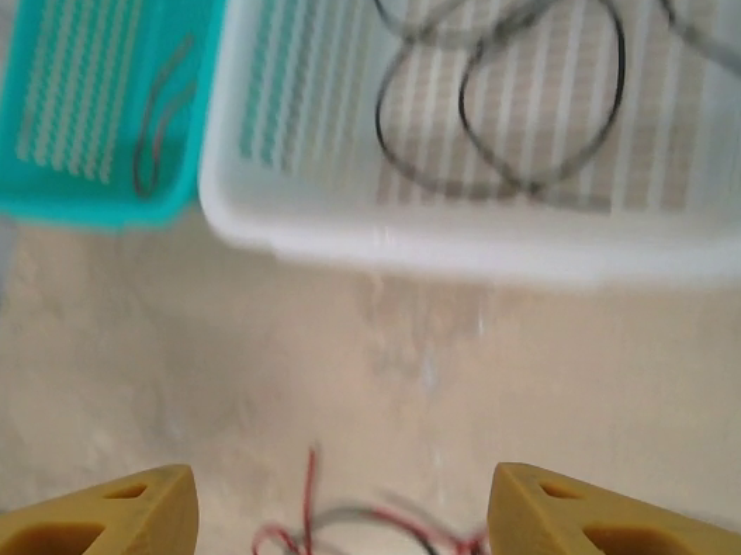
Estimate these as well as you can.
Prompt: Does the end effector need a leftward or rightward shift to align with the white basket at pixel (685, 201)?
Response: Hmm, right.

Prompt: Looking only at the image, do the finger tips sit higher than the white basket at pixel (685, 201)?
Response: No.

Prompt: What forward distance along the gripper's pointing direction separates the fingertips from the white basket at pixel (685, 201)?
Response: It's 7.0 in.

